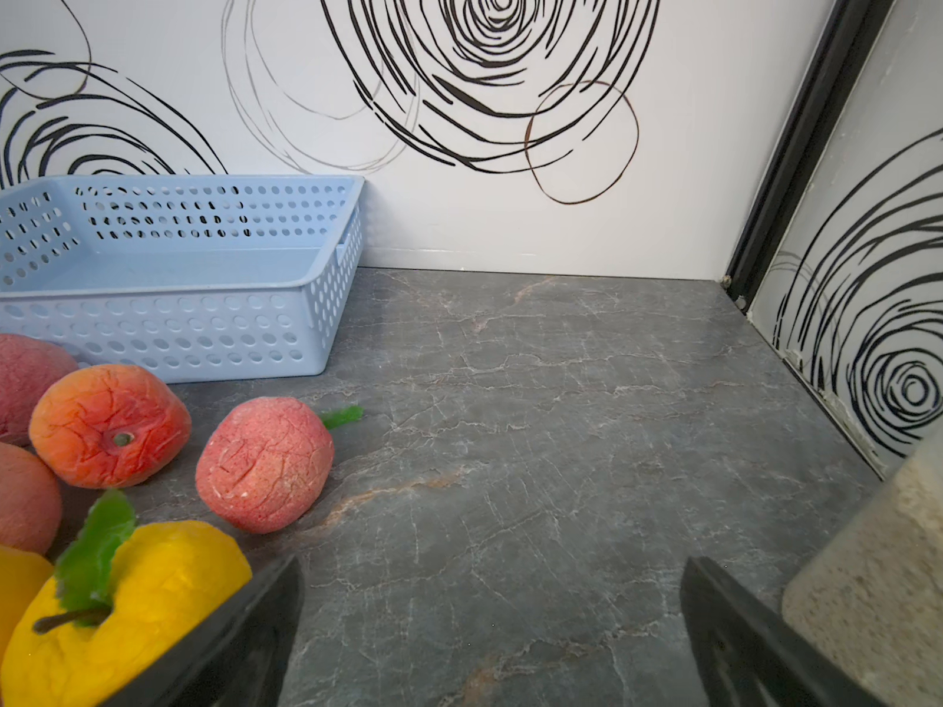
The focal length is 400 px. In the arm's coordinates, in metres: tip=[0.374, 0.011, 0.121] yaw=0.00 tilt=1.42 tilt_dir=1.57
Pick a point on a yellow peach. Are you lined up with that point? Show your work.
Yellow peach: at (139, 599)
Going straight down, the gripper lands: below the image
Gap right in the image ≈ -0.127 m
Gap up in the image ≈ 0.018 m
Image right, in the arm's axes = (cos(yaw), sin(yaw)) = (cos(0.00), sin(0.00)) = (1.000, 0.000)
Image up, in the arm's axes = (-sin(yaw), cos(yaw)) = (0.000, 1.000)
Move = gap right * image right + gap up * image up = -0.127 * (1.000, 0.000) + 0.018 * (0.000, 1.000) = (-0.127, 0.018) m
New position = tip + move = (0.374, 0.011) + (-0.127, 0.018) = (0.247, 0.029) m
Length of the move = sqrt((-0.127)^2 + 0.018^2) = 0.128 m
Lined up (within 0.02 m)? 0.128 >= 0.02, so no
